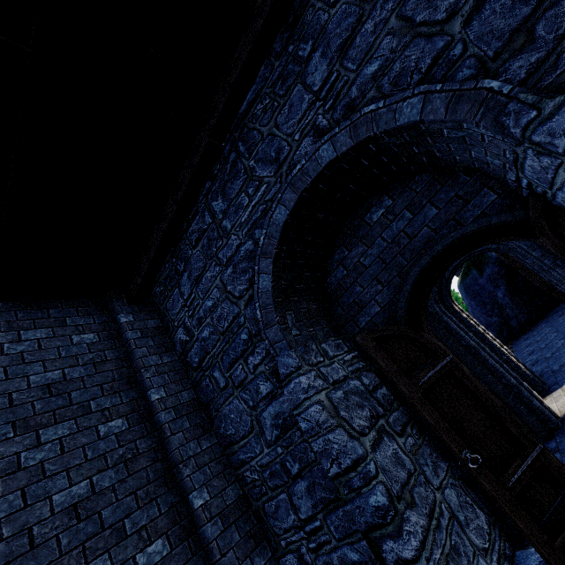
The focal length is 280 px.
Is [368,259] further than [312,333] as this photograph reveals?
Yes

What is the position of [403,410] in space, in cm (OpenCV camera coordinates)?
(162, 173, 380)

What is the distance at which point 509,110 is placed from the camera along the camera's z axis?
209cm

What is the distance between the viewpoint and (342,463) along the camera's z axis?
276cm

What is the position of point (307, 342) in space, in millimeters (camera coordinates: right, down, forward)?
(330, 781, 3701)

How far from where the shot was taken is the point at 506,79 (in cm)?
218

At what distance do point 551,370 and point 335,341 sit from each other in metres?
6.46

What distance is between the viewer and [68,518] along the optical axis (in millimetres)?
2945

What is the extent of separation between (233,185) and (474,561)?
16.1 ft

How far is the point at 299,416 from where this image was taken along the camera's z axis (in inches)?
121

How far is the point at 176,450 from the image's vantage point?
12.5 feet

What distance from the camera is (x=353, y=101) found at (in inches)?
117

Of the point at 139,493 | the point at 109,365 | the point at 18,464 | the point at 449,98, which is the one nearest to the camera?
the point at 449,98

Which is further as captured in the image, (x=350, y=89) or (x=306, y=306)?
(x=306, y=306)

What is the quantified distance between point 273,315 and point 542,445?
343cm

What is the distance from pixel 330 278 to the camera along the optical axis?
4.55m

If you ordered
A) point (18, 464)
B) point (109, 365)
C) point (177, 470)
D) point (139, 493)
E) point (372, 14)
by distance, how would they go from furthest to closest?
1. point (109, 365)
2. point (177, 470)
3. point (139, 493)
4. point (18, 464)
5. point (372, 14)

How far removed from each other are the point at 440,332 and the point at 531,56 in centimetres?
428

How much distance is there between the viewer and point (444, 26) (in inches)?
96.3

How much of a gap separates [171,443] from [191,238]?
10.1 ft

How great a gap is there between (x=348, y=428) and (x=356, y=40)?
160 inches

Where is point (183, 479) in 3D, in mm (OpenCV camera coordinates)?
(-1283, 2548, 3648)
